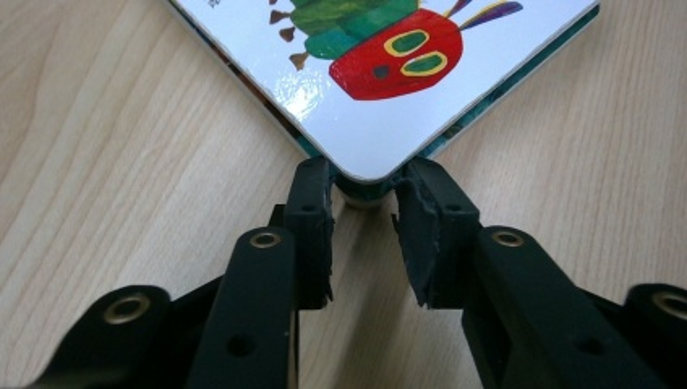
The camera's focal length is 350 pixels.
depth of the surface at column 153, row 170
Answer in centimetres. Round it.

12 centimetres

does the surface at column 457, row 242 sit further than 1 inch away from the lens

Yes

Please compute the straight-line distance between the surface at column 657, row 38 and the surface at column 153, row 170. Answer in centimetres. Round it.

20 centimetres

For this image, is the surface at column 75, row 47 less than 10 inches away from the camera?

Yes

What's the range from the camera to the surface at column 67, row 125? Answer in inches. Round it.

5 inches

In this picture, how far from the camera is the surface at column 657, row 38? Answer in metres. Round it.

0.14 metres

